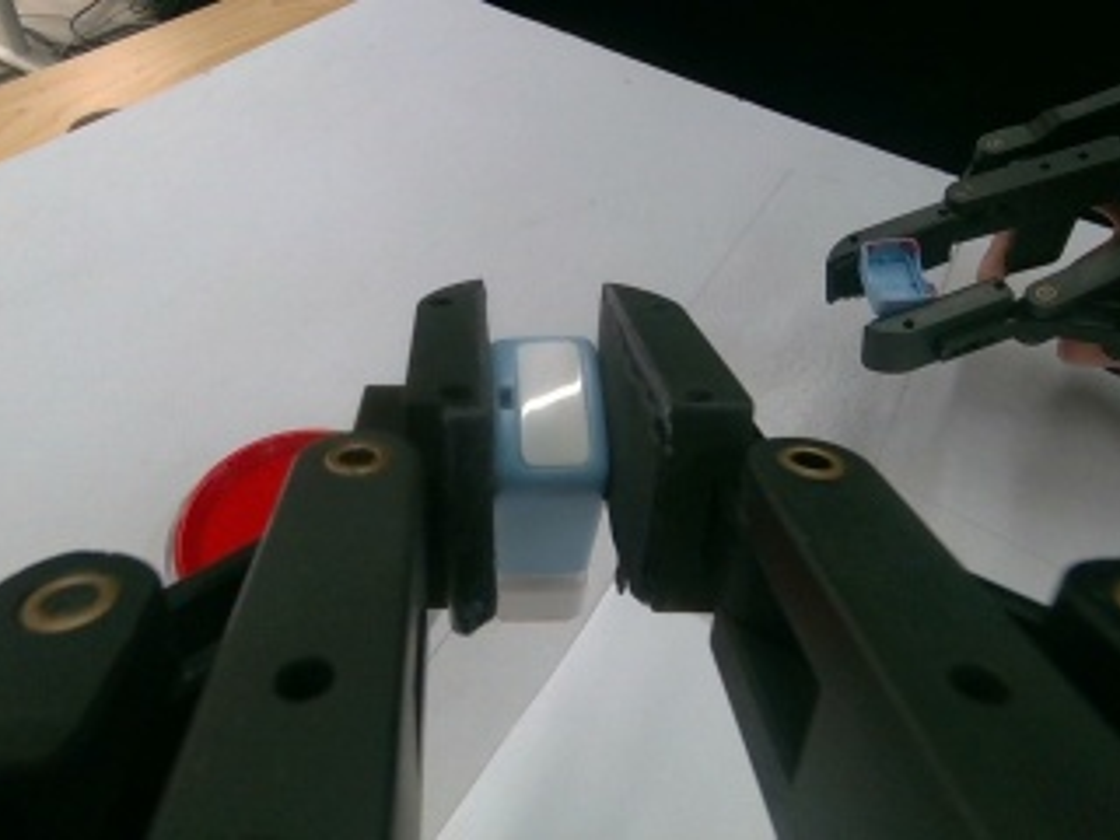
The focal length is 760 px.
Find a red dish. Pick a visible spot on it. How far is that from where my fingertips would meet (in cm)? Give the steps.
Where the fingertips would meet: pixel (523, 387), depth ≈ 10.8 cm
Red dish: pixel (236, 502), depth ≈ 22.6 cm
Forward = object depth - fingertip depth = 22.6 - 10.8 = 11.8 cm
Right of the fingertips ≈ -8.0 cm
Down from the fingertips ≈ 2.9 cm
Distance = √(forward² + right² + down²) = √(11.8² + (-8.0)² + 2.9²) = 14.5 cm
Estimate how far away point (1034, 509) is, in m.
0.28
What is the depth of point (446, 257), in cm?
33.3
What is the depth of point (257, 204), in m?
0.34
